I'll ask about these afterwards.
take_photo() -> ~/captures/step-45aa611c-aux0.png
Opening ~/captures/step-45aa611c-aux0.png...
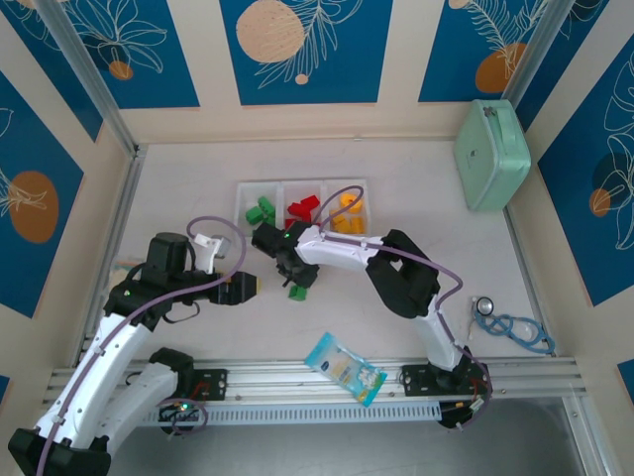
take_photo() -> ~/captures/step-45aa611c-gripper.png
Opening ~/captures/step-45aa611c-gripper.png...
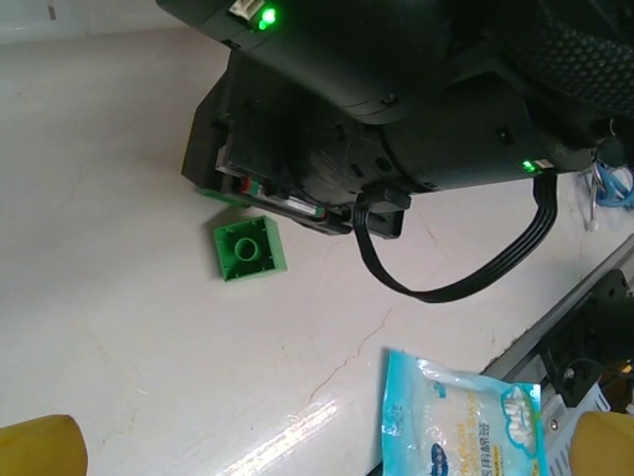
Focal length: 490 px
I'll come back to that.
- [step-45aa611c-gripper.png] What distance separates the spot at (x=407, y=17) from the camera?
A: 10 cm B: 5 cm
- A
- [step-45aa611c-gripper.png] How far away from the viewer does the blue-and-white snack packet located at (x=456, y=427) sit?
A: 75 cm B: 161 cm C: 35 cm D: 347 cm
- C
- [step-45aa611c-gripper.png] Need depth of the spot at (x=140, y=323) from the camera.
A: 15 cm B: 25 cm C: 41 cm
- B
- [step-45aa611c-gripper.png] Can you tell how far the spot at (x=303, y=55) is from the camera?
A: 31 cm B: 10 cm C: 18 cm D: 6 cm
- B
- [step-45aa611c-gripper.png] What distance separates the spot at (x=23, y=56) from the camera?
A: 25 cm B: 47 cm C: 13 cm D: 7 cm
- A
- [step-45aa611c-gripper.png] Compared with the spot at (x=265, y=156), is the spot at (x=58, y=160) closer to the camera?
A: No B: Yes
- A
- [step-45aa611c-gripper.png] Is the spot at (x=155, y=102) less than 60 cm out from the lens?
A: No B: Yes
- B
